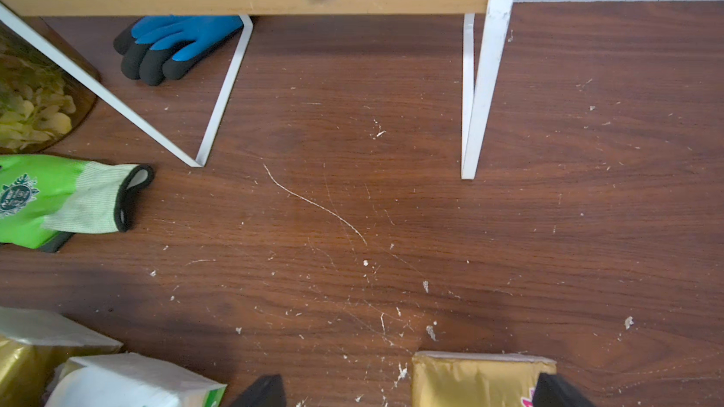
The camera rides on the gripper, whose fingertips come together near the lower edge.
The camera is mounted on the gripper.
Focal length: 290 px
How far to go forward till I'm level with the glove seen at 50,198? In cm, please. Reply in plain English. The forward distance from the fingertips along the approach axis to the glove seen at 50,198 is 21.2 centimeters.
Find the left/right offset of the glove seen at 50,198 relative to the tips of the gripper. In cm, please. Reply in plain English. The lateral shift required before the jaws line up with the glove seen at 50,198 is 35.6 centimeters left.
